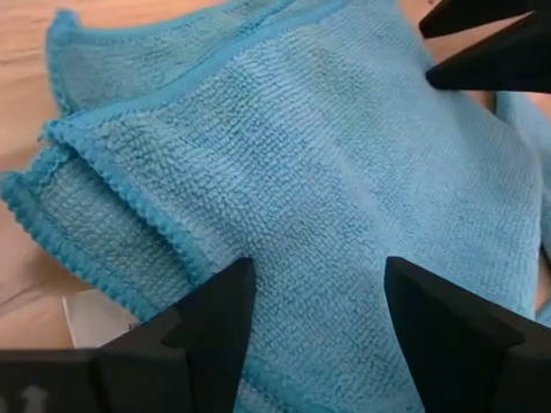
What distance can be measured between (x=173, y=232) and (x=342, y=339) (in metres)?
0.060

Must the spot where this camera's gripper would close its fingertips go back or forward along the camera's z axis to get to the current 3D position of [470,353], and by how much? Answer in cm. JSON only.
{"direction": "back", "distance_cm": 4.5}

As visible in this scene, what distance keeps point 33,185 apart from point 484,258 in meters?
0.161

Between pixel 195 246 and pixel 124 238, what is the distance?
0.058 ft

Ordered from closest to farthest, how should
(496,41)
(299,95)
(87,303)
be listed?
(87,303), (299,95), (496,41)

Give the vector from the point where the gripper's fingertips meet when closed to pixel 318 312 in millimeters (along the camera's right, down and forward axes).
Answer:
(1, 12, 3)

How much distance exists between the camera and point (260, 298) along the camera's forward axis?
0.107m

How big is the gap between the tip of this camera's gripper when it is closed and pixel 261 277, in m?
0.016

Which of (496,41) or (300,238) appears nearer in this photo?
(300,238)

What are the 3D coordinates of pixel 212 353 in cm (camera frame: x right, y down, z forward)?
(-1.2, 2.7, 6.9)

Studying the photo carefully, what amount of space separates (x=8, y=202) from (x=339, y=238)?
0.090 metres

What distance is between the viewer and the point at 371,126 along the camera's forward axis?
152mm

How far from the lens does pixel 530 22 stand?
16.2 cm

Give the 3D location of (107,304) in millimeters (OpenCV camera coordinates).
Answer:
(-41, 24, 90)

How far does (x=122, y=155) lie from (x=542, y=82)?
187 mm

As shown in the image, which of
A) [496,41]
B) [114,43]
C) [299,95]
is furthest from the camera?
[496,41]

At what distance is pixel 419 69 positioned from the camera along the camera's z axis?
185 millimetres

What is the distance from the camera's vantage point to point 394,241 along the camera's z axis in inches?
5.37

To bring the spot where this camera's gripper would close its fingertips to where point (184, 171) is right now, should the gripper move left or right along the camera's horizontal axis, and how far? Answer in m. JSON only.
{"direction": "left", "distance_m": 0.037}

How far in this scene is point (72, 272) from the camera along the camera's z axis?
85 millimetres

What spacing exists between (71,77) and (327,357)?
0.352ft

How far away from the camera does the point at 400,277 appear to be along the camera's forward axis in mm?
92

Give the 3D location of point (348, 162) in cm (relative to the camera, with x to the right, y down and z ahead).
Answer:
(2.7, -1.6, 13.7)

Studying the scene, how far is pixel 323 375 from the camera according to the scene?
107mm

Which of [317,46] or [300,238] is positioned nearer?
[300,238]

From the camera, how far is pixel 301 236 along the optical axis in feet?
0.383

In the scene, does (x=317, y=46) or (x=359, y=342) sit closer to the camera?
(x=359, y=342)
